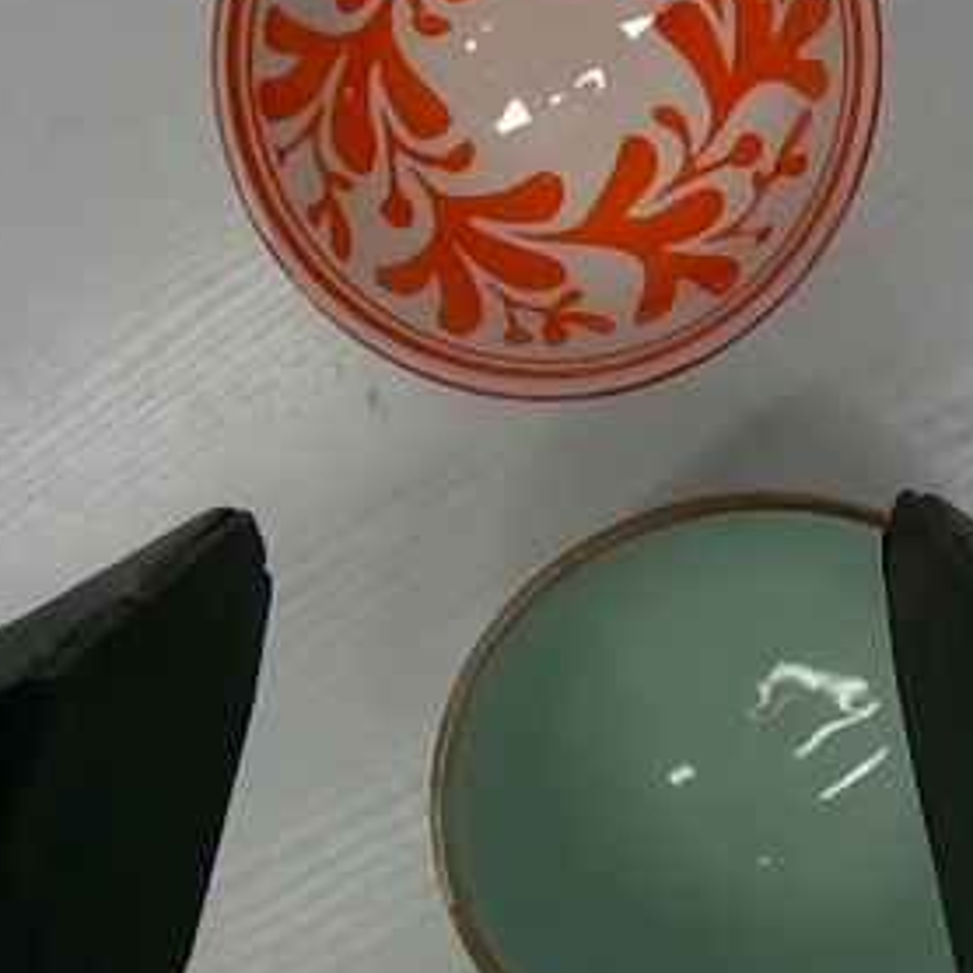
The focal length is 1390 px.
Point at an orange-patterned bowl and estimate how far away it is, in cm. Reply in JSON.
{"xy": [551, 26], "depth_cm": 27.5}
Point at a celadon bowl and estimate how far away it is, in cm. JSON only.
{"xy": [680, 838], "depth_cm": 28.5}
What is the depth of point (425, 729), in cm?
31.0
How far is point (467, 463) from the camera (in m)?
0.301
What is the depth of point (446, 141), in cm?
27.6
